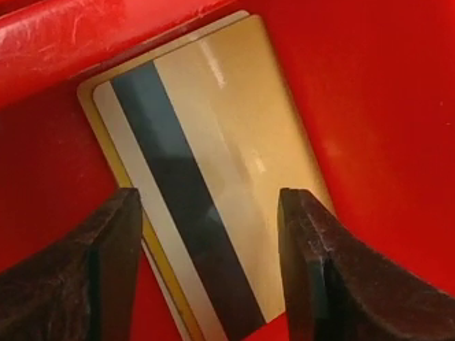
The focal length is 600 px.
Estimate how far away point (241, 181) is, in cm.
17.2
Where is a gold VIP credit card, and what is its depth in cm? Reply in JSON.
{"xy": [192, 108], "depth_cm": 16.3}
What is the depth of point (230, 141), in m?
0.169
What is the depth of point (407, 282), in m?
0.086
